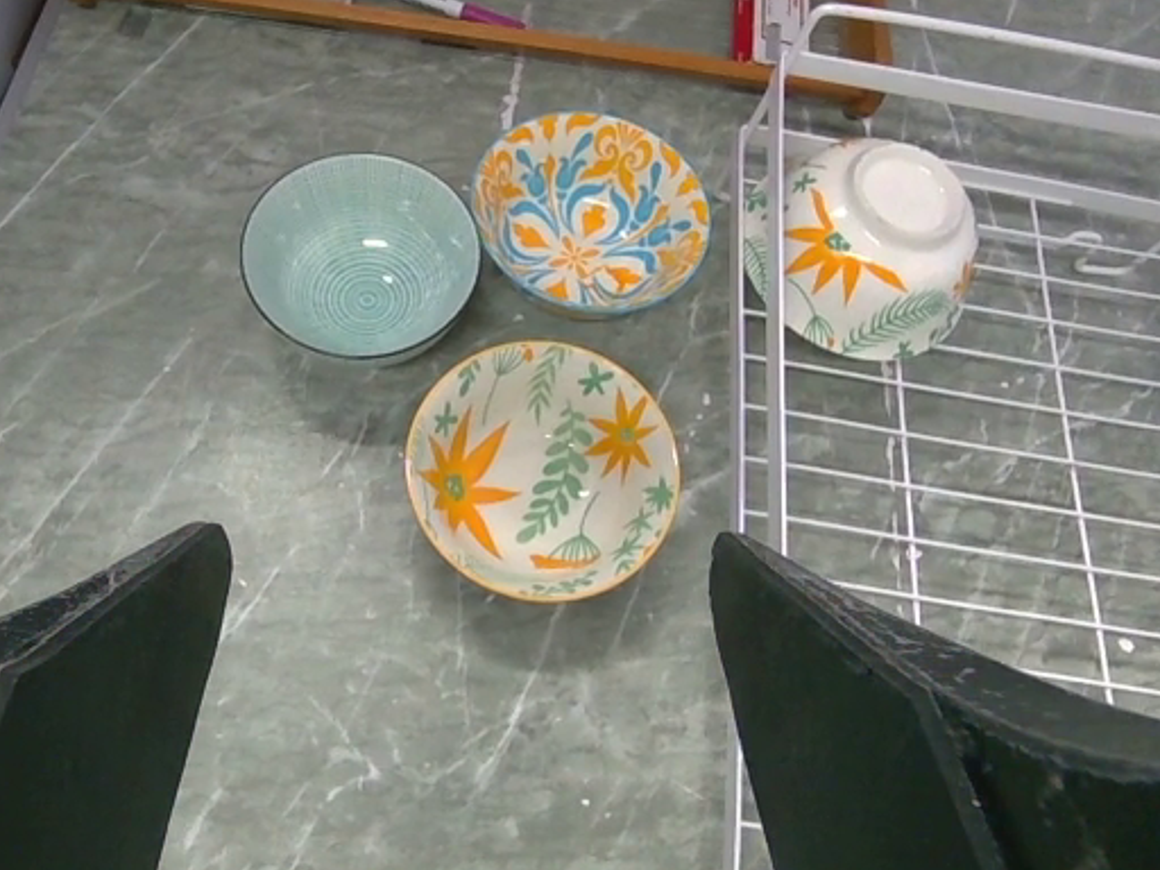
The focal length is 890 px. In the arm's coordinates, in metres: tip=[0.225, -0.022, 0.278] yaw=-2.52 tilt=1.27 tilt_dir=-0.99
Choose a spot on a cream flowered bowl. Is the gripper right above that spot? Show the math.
Cream flowered bowl: pixel (538, 449)
Spot straight below the gripper: (418, 711)
Gap right in the picture ≈ 0.055 m
Gap up in the picture ≈ 0.123 m
Picture right, in the arm's axes = (cos(yaw), sin(yaw)) = (cos(-2.52), sin(-2.52)) = (-0.813, -0.582)
Picture up, in the arm's axes = (-sin(yaw), cos(yaw)) = (0.582, -0.813)
Move = gap right · picture right + gap up · picture up = 0.055 · (-0.813, -0.582) + 0.123 · (0.582, -0.813) = (0.027, -0.132) m
New position = tip + move = (0.225, -0.022) + (0.027, -0.132) = (0.252, -0.154) m
Distance to move = √(0.027² + (-0.132)²) = 0.135 m
Lined up (within 0.02 m)? 0.135 ≥ 0.02, so no
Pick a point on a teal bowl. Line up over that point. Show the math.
Teal bowl: pixel (363, 248)
Spot straight below the gripper: (418, 711)
Gap right in the picture ≈ -0.035 m
Gap up in the picture ≈ 0.219 m
Picture right, in the arm's axes = (cos(yaw), sin(yaw)) = (cos(-2.52), sin(-2.52)) = (-0.813, -0.582)
Picture up, in the arm's axes = (-sin(yaw), cos(yaw)) = (0.582, -0.813)
Move = gap right · picture right + gap up · picture up = -0.035 · (-0.813, -0.582) + 0.219 · (0.582, -0.813) = (0.156, -0.158) m
New position = tip + move = (0.225, -0.022) + (0.156, -0.158) = (0.381, -0.180) m
Distance to move = √(0.156² + (-0.158)²) = 0.222 m
Lined up before moving (within 0.02 m)? 0.222 ≥ 0.02, so no
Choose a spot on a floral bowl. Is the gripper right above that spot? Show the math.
Floral bowl: pixel (590, 207)
Spot straight below the gripper: (418, 711)
Gap right in the picture ≈ 0.086 m
Gap up in the picture ≈ 0.267 m
Picture right, in the arm's axes = (cos(yaw), sin(yaw)) = (cos(-2.52), sin(-2.52)) = (-0.813, -0.582)
Picture up, in the arm's axes = (-sin(yaw), cos(yaw)) = (0.582, -0.813)
Move = gap right · picture right + gap up · picture up = 0.086 · (-0.813, -0.582) + 0.267 · (0.582, -0.813) = (0.085, -0.267) m
New position = tip + move = (0.225, -0.022) + (0.085, -0.267) = (0.310, -0.289) m
Distance to move = √(0.085² + (-0.267)²) = 0.280 m
Lined up (within 0.02 m)? 0.280 ≥ 0.02, so no
